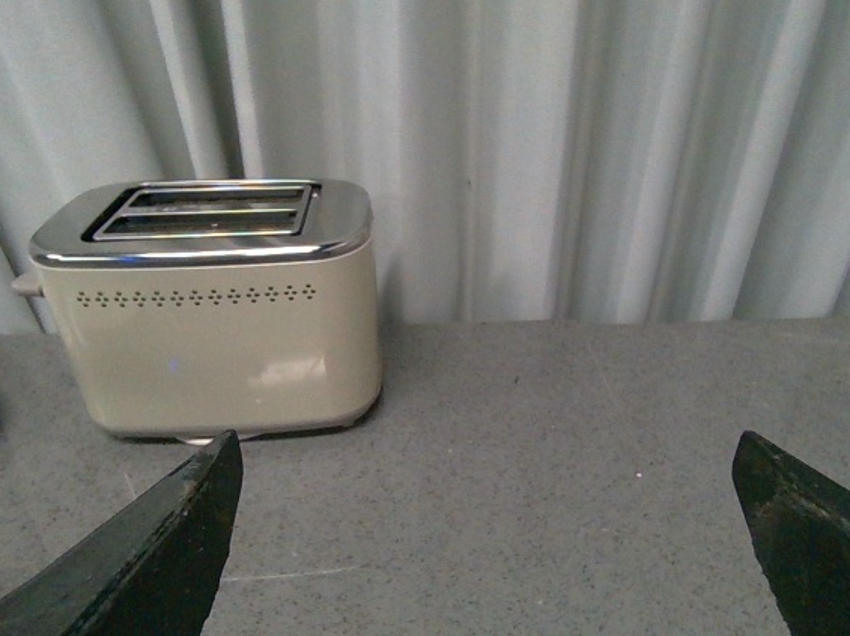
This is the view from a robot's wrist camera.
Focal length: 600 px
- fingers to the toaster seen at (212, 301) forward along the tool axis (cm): 30.1
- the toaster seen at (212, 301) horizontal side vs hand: left
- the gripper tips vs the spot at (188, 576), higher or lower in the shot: higher
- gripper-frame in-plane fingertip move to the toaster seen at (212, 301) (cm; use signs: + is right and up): [-16.3, -14.0]
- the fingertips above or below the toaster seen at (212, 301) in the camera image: below
